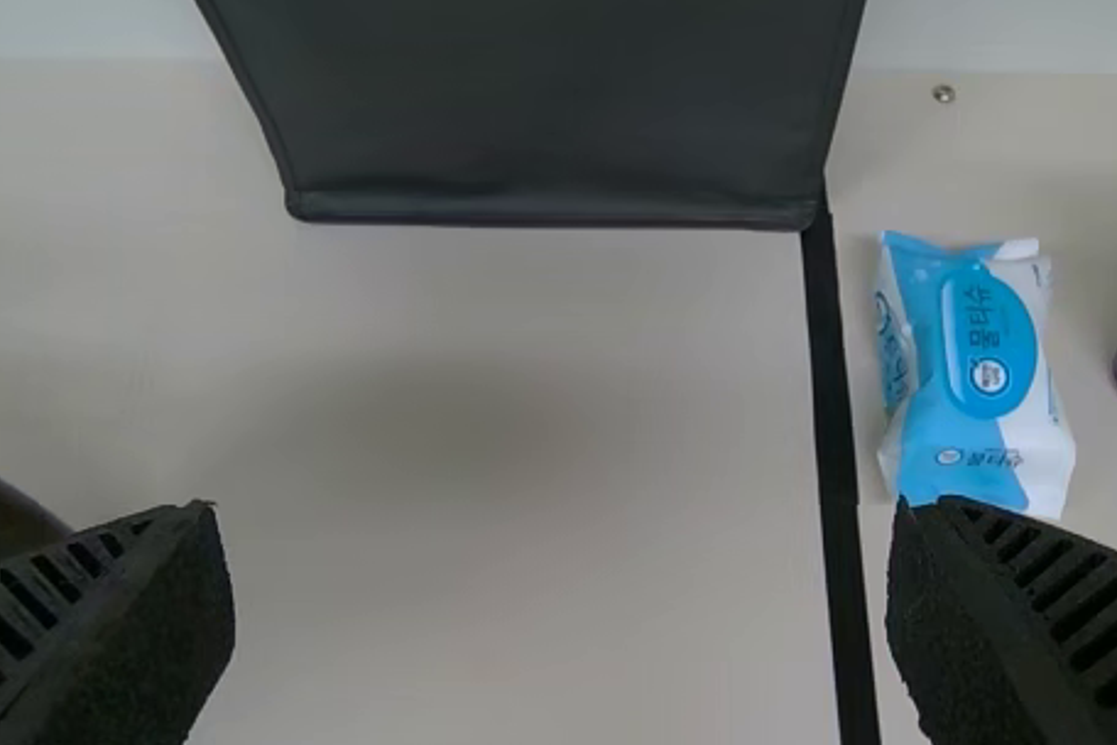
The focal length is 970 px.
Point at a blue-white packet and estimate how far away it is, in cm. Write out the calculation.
Position in the image: (978, 430)
Edges: (882, 378), (1049, 373)
Size in the image = √((1049 − 882)² + (378 − 373)²) = 167 px
Real size ≈ 7.9 cm
Depth = focal length × real size / size in the image = 970 × 7.9 / 167 = 45.9 cm
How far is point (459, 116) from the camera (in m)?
0.475
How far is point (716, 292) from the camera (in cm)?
52.3
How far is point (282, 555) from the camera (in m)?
0.456
